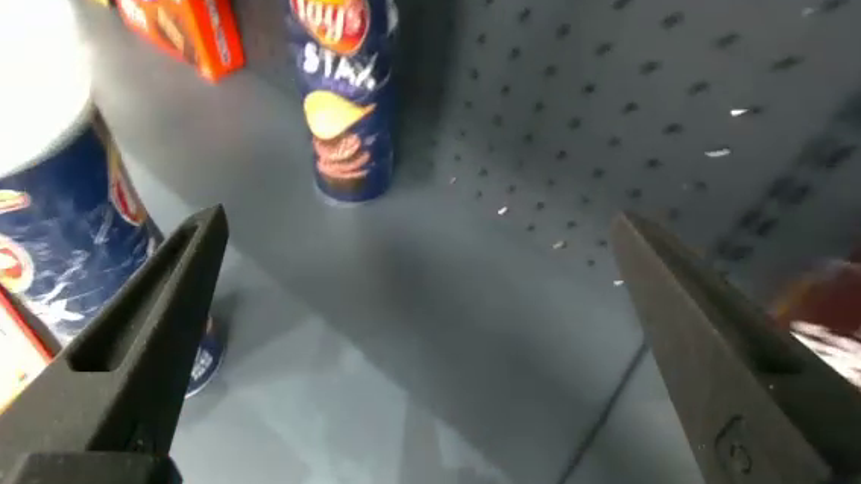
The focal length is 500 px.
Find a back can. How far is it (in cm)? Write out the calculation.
Pixel: (343, 87)
Opposite edges: (301, 86), (392, 76)
Apparent span = √((392 − 301)² + (86 − 76)²) = 92 px
Real span ≈ 5.9 cm
Depth = focal length × real span / apparent span = 500 × 5.9 / 92 = 32.1 cm
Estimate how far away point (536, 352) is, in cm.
33.8
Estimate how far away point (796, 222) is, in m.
0.25
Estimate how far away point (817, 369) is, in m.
0.08
